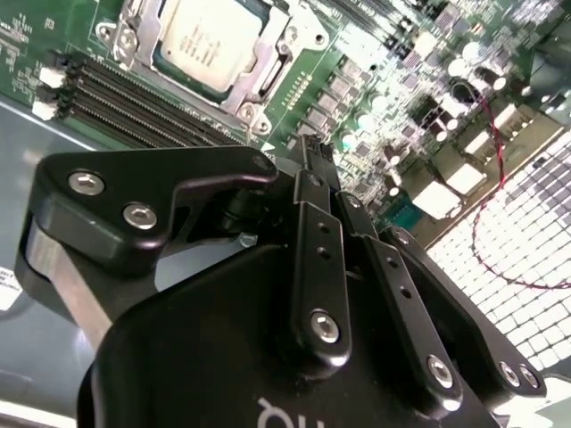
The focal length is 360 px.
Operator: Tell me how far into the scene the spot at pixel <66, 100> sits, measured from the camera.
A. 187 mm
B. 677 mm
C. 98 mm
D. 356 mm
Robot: A
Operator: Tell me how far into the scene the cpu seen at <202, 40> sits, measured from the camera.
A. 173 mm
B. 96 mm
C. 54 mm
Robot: A
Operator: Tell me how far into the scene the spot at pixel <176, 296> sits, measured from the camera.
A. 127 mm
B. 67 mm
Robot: B
